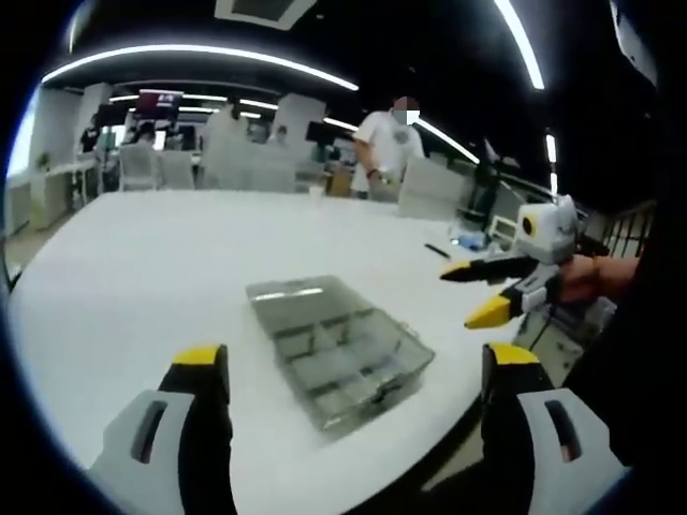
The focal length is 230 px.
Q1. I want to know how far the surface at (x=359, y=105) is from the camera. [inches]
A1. 166.1 inches.

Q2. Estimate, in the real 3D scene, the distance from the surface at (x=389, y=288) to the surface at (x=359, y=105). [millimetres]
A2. roughly 4911 millimetres

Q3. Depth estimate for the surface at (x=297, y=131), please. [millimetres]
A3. It's roughly 4275 millimetres from the lens.

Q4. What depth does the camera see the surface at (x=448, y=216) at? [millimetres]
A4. 1609 millimetres or so.

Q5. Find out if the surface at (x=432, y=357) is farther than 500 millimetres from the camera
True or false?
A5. false

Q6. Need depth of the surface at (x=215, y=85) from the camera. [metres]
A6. About 3.023 metres.

